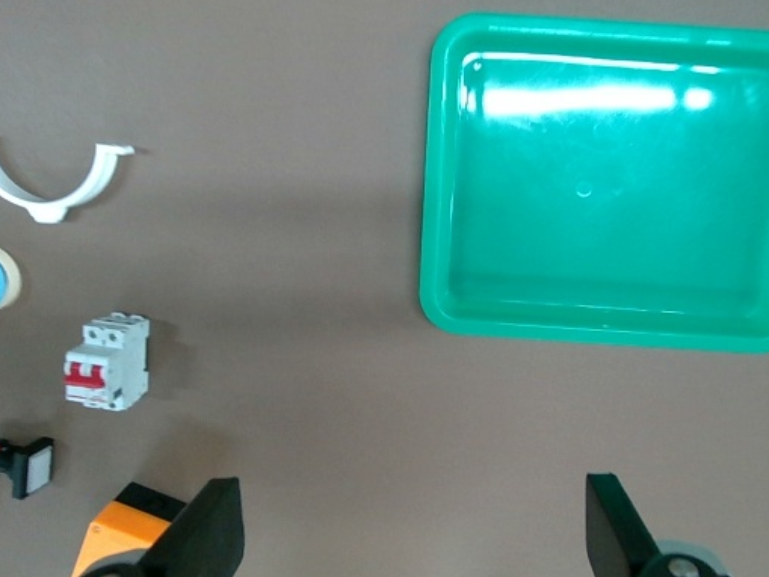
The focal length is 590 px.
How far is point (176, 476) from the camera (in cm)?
58.0
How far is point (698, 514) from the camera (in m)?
0.572
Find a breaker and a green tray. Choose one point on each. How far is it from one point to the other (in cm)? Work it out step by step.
Breaker: at (105, 369), depth ≈ 48.6 cm
Green tray: at (627, 175), depth ≈ 50.2 cm
Difference across the image ≈ 47.1 cm
Depth difference = 50.2 - 48.6 = 1.6 cm
Straight-line distance = √(difference across the image² + depth difference²) = √(47.1² + 1.6²) = 47.1 cm
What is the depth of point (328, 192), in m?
0.515
